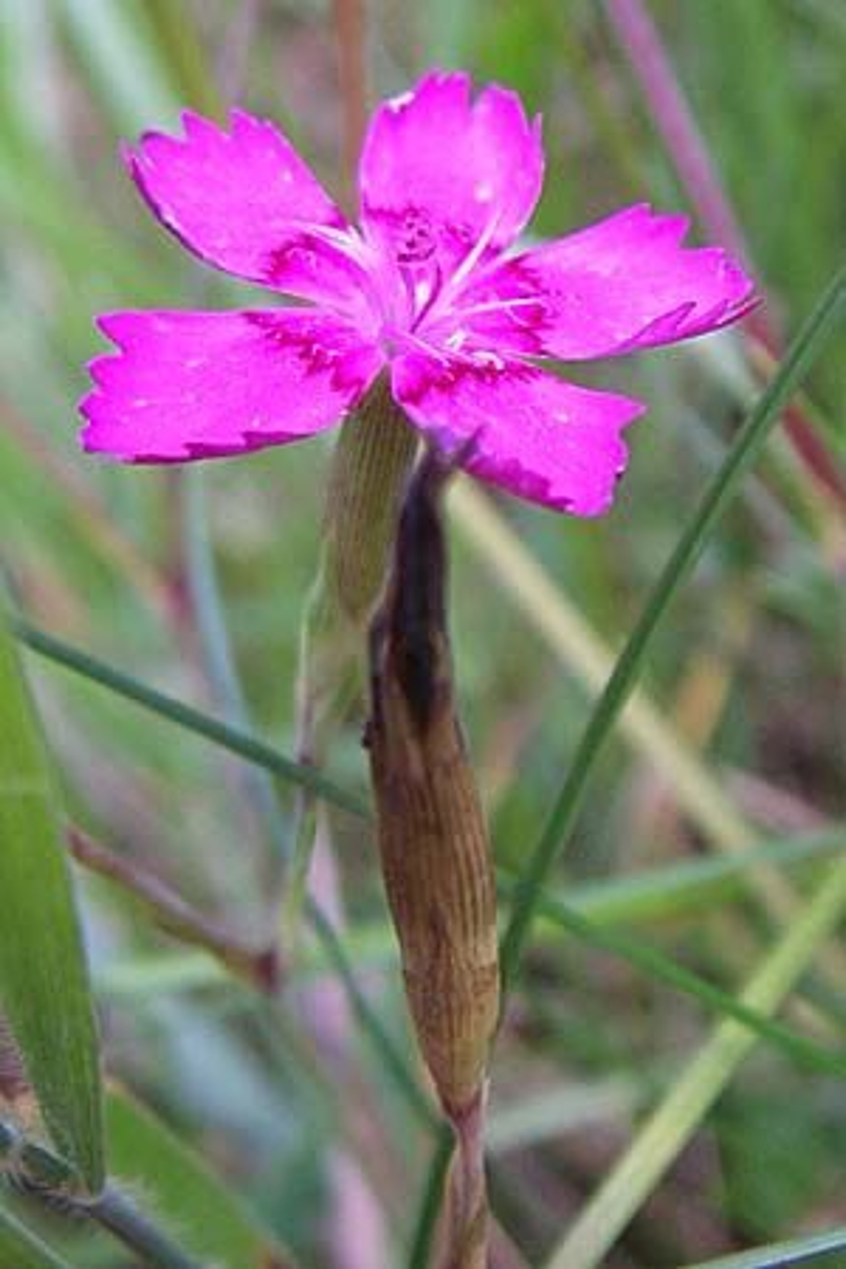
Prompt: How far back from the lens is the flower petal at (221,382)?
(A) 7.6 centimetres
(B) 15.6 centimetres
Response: A

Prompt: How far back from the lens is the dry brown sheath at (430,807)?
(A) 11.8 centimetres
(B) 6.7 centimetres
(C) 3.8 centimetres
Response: B

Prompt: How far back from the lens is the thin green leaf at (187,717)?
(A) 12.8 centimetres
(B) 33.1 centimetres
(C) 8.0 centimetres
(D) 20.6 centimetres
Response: C

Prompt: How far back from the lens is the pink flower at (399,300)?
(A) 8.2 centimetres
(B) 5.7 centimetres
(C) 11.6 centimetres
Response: A

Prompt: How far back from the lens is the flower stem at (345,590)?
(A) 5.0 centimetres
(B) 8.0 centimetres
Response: B

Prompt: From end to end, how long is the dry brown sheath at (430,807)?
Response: 1.6 centimetres

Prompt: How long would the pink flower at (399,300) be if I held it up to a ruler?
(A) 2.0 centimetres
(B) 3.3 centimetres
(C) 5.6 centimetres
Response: A

